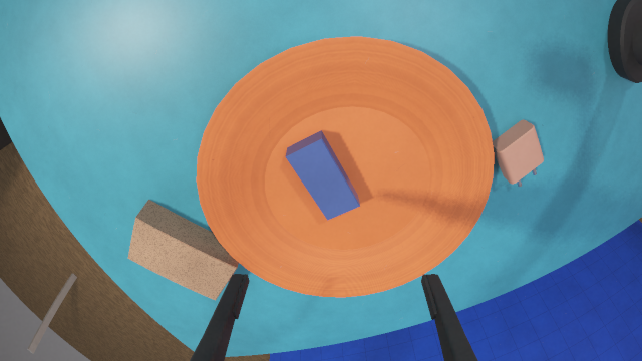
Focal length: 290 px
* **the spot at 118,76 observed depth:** 0.182 meters
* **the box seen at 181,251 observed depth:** 0.236 meters
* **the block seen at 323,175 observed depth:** 0.208 meters
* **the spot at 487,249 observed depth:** 0.284 meters
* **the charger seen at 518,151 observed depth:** 0.201 meters
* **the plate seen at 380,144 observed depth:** 0.215 meters
